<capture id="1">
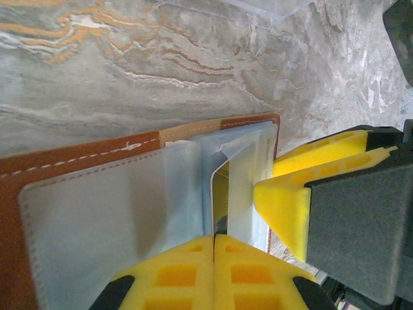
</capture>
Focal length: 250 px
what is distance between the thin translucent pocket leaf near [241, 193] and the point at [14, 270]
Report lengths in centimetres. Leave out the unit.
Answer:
9.3
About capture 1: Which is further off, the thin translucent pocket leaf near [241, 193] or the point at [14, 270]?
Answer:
thin translucent pocket leaf near [241, 193]
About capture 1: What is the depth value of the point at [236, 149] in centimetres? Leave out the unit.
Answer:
12.0
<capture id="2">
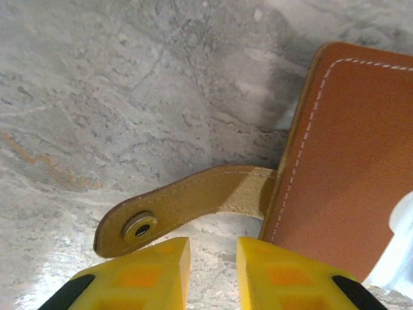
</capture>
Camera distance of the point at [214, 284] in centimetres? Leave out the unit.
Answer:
12.0
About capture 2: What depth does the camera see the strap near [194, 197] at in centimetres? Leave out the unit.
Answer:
8.6
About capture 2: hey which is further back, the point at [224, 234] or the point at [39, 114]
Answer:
point at [224, 234]
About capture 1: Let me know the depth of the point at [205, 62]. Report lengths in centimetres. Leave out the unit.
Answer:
11.2
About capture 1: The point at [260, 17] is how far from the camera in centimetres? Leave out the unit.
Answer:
13.2
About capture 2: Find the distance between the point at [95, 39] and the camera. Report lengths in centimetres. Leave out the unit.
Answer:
6.8
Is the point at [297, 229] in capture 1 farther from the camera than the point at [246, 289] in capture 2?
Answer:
yes
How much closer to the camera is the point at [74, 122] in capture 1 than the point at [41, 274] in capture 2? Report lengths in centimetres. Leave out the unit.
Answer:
2.4
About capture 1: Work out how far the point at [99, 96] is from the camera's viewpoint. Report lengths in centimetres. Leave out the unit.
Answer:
8.3
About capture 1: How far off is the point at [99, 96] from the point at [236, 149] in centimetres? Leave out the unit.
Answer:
6.3
